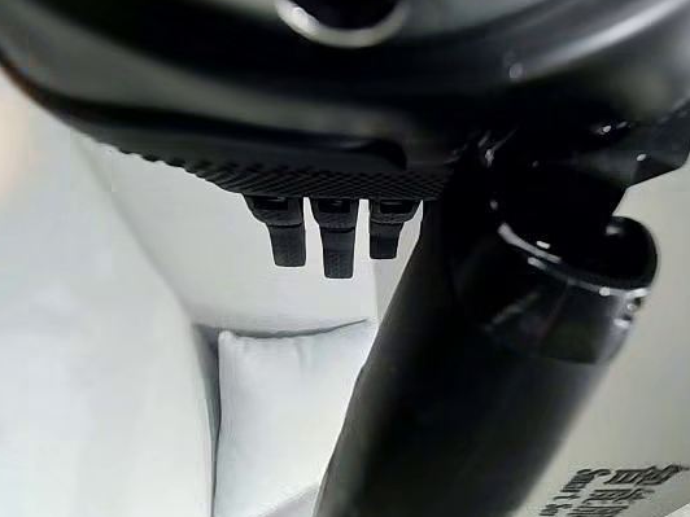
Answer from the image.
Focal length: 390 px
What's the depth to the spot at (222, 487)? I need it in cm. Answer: Approx. 76.8 cm.
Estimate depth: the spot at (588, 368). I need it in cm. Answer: Approx. 6.5 cm.
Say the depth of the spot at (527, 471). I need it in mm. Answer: Approx. 77 mm.
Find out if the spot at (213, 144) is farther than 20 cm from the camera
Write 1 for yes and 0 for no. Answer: 0
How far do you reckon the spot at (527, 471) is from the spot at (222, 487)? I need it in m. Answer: Approx. 0.842 m.
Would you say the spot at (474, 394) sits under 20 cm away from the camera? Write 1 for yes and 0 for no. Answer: 1
